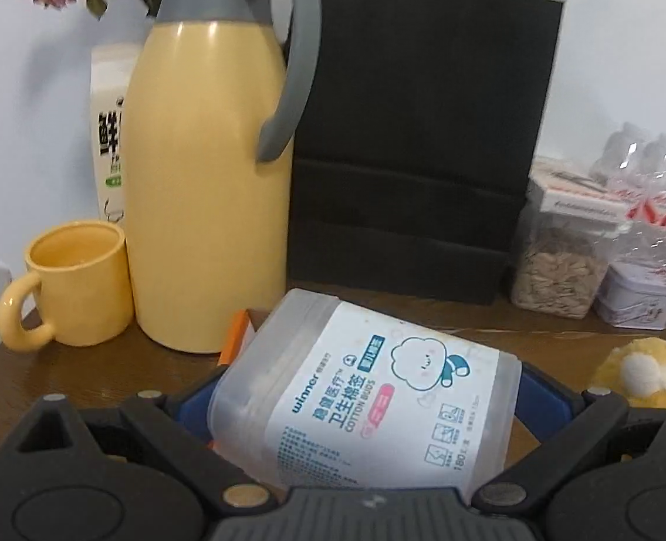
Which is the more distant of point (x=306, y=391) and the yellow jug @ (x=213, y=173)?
the yellow jug @ (x=213, y=173)
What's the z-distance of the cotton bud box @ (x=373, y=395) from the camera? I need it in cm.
11.4 centimetres
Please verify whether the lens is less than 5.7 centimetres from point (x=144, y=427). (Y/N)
N
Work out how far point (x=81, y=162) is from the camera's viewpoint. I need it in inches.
22.0 inches
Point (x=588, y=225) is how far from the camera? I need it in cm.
37.4 centimetres
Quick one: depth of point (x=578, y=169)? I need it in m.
0.491 metres
